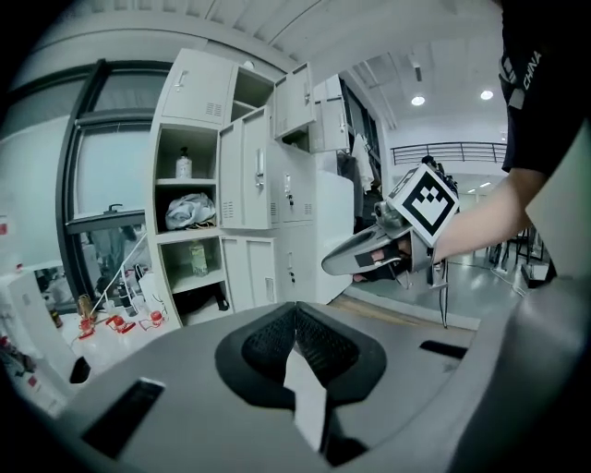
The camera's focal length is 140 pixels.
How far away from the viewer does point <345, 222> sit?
about 1217 millimeters

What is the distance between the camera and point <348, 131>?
about 2804 millimeters

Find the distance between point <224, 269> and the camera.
about 587 millimeters

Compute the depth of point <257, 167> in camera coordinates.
about 432 millimeters

